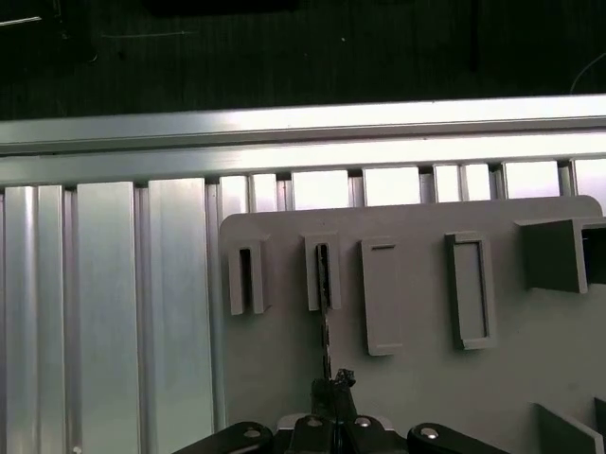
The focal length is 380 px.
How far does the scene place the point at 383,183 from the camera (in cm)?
20.7

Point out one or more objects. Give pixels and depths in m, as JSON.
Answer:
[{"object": "grey block", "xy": [417, 398], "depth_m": 0.196}]

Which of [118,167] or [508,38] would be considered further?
[508,38]

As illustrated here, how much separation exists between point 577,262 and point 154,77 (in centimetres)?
110.2

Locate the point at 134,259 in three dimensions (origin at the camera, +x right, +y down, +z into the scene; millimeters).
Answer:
(-90, 15, 203)

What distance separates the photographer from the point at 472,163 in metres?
0.210

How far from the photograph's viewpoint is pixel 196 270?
20.3 centimetres

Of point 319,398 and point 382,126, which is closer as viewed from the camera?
point 319,398

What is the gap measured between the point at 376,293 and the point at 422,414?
70mm

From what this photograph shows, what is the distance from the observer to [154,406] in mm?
199

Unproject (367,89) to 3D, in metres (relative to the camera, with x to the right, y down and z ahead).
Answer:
(0.184, -0.396, 1.037)

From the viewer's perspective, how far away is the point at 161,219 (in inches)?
8.04

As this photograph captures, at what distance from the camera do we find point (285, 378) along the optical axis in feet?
0.643

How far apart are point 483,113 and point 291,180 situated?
11.5 centimetres

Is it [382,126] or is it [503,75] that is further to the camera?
[503,75]

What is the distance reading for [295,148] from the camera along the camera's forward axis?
20.9 cm

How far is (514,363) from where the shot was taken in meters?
0.197

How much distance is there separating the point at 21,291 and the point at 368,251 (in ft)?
0.613
